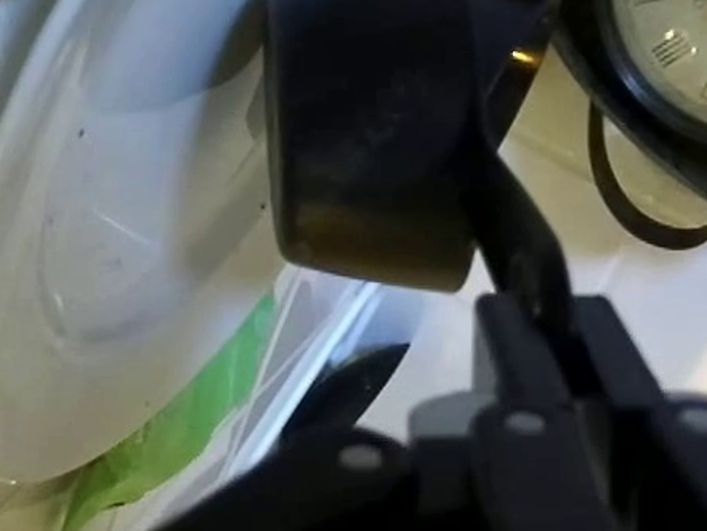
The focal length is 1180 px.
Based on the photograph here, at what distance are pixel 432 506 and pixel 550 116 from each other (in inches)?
18.79

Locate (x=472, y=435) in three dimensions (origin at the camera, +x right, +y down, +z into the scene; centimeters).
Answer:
(1.3, 1.8, 12.7)

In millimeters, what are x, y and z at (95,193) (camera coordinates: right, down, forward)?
(-58, -16, 264)

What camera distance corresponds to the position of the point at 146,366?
328 millimetres

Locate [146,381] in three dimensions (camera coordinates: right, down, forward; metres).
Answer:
(-0.058, 0.032, 0.330)

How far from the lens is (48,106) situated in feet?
0.671

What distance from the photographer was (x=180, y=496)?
1.764 ft

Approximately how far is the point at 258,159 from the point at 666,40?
9.06 inches

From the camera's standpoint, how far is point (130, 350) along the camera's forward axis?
1.043ft

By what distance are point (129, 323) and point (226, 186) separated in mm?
49

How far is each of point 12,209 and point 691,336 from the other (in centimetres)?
46.6

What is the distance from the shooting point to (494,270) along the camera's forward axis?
187 millimetres

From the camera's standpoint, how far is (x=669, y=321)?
611 millimetres

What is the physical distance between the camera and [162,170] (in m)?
0.291

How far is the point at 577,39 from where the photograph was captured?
509mm

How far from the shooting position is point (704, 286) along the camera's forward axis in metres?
0.590
